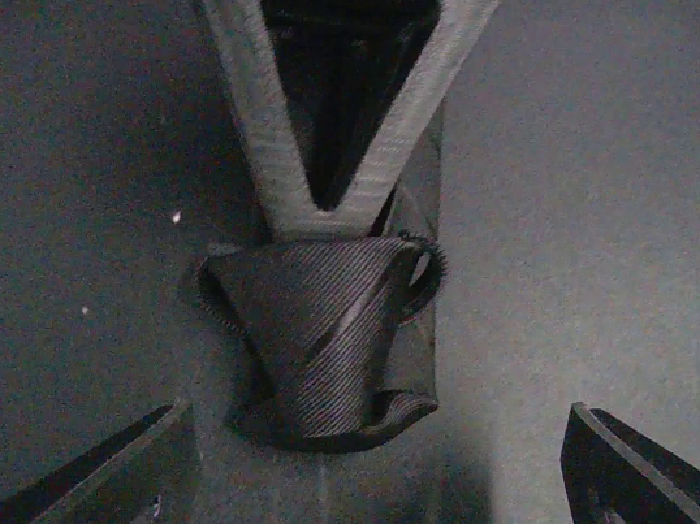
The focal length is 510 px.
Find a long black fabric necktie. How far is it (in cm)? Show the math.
Position in the image: (318, 308)
Endpoints: (318, 241), (331, 451)
Size in pixels = sqrt((331 - 318)^2 + (451 - 241)^2) = 210 px
Actual size: about 4.3 cm
Depth = focal length * actual size / size in pixels = 510 * 4.3 / 210 = 10.4 cm
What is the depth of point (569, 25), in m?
0.183
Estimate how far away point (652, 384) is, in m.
0.132
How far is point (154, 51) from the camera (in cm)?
15.7
